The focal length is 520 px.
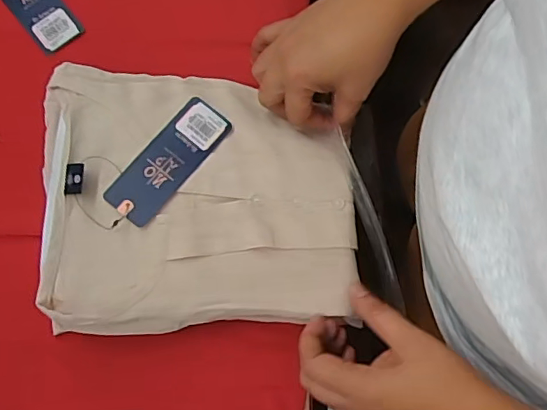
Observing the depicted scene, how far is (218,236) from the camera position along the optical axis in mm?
441

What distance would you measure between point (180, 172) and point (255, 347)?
170mm

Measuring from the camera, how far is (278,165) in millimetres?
462

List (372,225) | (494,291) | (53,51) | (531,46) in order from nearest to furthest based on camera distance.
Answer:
(531,46) → (494,291) → (372,225) → (53,51)

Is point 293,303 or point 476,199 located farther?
point 293,303

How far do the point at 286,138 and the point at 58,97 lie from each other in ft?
0.67

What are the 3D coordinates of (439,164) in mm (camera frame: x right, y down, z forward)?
(105, -26, 331)

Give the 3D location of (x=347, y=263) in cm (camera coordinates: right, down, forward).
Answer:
(6.3, 5.0, 44.7)

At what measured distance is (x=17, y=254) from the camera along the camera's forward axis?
1.533ft

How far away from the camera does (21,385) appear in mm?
445

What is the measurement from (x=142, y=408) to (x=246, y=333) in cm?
11.0

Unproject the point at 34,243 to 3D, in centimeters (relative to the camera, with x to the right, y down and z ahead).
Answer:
(-21.4, 3.4, 46.9)

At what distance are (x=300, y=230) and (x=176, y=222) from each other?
0.10 m

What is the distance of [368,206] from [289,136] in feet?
0.32

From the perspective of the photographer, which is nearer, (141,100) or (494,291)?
(494,291)

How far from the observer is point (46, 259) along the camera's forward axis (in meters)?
0.42

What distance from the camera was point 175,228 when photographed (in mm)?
440

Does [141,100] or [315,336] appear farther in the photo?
[141,100]

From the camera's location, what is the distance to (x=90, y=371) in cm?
46.0

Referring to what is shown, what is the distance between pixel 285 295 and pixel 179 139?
0.537ft

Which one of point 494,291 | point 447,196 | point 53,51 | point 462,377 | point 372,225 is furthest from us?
point 53,51

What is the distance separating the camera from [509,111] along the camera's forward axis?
0.28m

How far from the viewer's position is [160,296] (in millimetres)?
427
